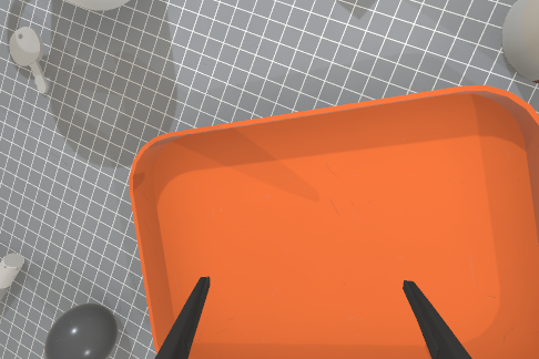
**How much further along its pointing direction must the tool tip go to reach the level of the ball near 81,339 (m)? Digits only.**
0.032

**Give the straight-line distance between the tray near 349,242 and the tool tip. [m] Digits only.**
0.053

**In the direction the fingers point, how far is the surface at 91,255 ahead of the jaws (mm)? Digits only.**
80

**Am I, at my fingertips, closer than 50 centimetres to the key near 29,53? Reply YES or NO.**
YES

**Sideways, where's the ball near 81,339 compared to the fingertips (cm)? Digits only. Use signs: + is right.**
-13.7

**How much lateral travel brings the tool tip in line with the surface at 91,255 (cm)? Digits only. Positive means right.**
-15.2

